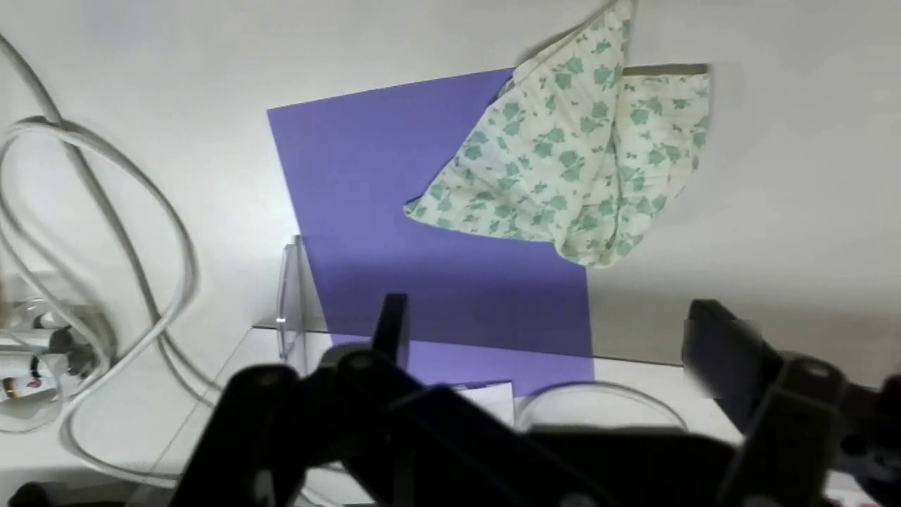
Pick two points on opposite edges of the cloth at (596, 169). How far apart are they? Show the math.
True size: about 15.6 cm
Edges: (500, 92), (654, 216)
Apparent size = sqrt((654 - 500)^2 + (216 - 92)^2) = 198 px
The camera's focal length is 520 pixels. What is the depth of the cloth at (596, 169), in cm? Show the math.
Distance = focal length * true size / apparent size = 520 * 15.6 / 198 = 41.0 cm
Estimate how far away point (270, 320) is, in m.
0.521
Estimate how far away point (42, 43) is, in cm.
42.8
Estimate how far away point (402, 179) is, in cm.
46.0
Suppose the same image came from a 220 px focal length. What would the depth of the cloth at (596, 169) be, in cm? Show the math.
Distance = focal length * true size / apparent size = 220 * 15.6 / 198 = 17.3 cm
